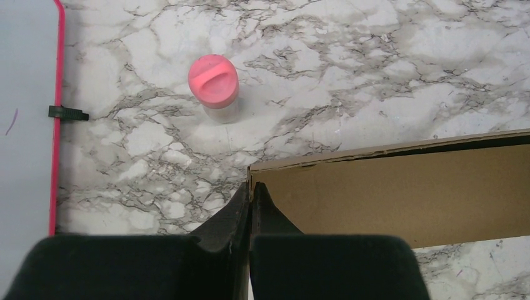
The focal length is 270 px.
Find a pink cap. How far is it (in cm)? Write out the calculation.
Position in the image: (212, 74)
Opposite edges: (213, 54), (213, 108)
Size in the image = 108 - 54 = 54 px
True size ≈ 4.4 cm
Depth = focal length · true size / size in the image = 270 · 4.4 / 54 = 22.0 cm
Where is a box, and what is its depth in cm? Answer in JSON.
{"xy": [437, 192], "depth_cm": 19.5}
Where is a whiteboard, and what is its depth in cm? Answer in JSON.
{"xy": [30, 17], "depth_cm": 29.1}
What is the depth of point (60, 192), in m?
0.336
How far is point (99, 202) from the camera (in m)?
0.338
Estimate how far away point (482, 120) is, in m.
0.367
